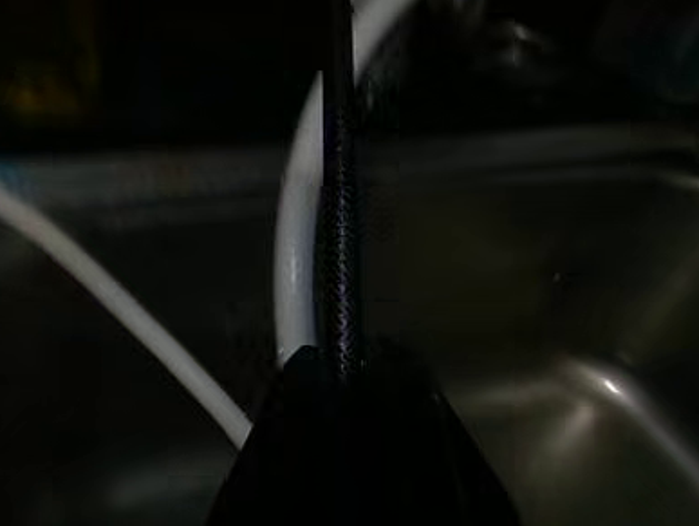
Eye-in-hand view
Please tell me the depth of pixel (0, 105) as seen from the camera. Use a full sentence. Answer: Along the camera's viewing axis, pixel (0, 105) is 0.316 m out.
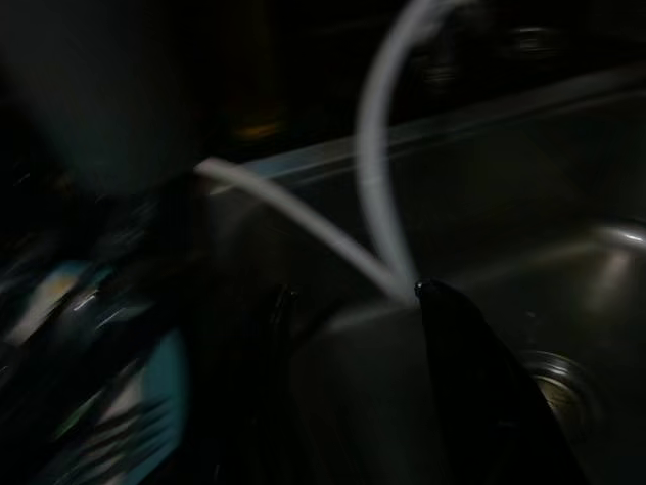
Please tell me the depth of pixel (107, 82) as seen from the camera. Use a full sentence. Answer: Along the camera's viewing axis, pixel (107, 82) is 0.273 m out.
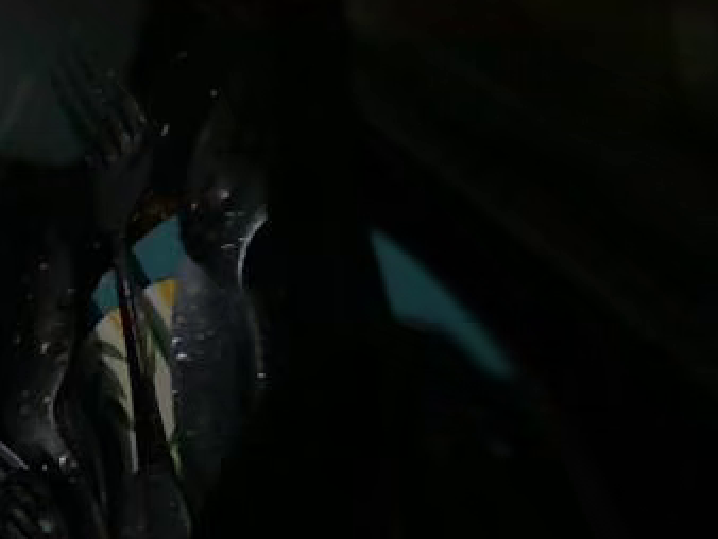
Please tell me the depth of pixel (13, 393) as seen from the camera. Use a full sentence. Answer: Along the camera's viewing axis, pixel (13, 393) is 0.185 m out.
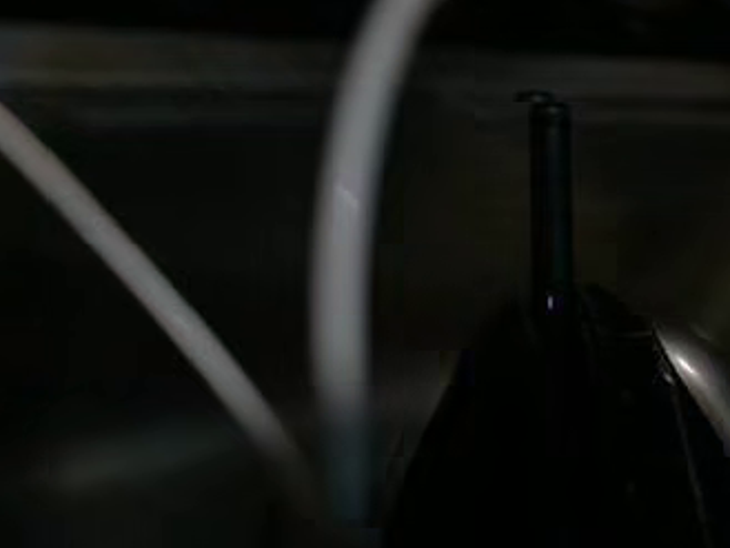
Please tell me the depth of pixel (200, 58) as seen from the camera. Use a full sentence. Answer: Along the camera's viewing axis, pixel (200, 58) is 0.331 m out.
